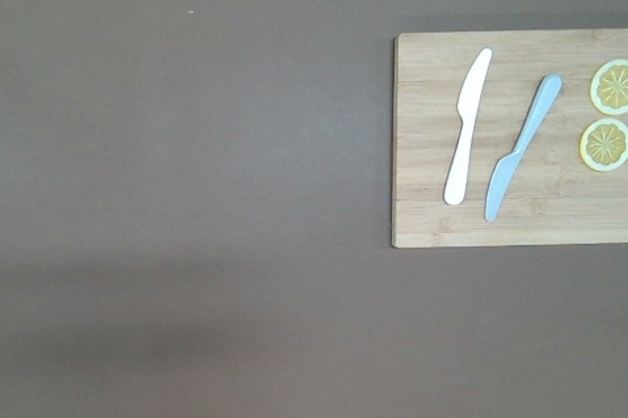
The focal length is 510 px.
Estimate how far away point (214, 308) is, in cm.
61.4
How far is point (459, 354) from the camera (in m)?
0.62
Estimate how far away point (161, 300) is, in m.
0.61
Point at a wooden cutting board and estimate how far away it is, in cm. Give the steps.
Pixel: (416, 152)
Endpoints: (532, 30), (536, 243)
Size in the image = √((536 - 532)² + (243 - 30)²) = 213 px
Actual size ≈ 23.9 cm
Distance from the camera = focal length × actual size / size in the image = 510 × 23.9 / 213 = 57.2 cm
